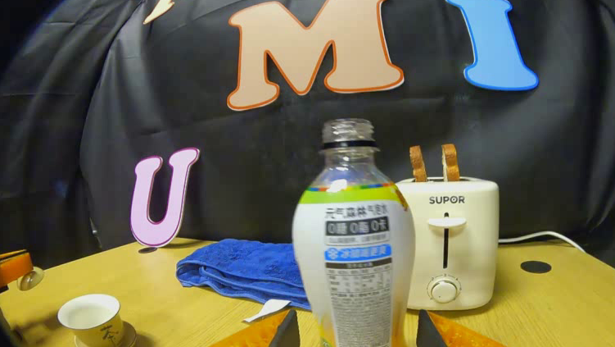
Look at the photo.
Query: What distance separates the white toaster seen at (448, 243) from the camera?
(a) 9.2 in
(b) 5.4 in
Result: (a) 9.2 in
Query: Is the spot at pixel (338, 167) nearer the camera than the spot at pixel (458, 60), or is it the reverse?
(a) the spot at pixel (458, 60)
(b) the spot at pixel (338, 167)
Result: (b) the spot at pixel (338, 167)
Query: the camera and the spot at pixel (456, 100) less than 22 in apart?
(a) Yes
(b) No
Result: (a) Yes
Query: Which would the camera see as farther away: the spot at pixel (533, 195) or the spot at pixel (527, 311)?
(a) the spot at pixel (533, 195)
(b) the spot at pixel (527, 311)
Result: (a) the spot at pixel (533, 195)
